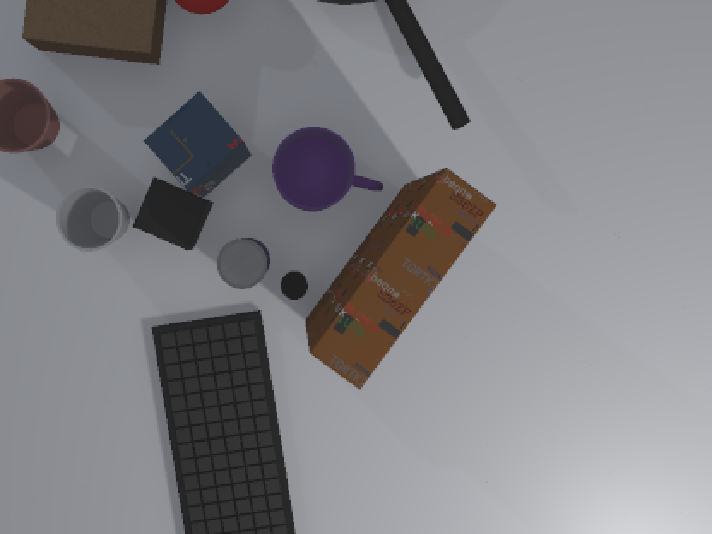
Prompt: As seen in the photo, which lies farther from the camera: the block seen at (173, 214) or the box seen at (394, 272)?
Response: the block

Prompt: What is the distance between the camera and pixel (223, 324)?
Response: 1.118m

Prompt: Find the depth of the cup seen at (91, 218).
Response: 1.113m

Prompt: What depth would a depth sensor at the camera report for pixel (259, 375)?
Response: 1.120m

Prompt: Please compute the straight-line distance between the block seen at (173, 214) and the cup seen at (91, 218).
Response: 0.123m

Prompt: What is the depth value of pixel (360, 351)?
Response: 0.834m

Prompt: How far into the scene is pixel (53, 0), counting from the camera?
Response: 1.032m

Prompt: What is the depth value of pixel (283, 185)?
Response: 1.126m

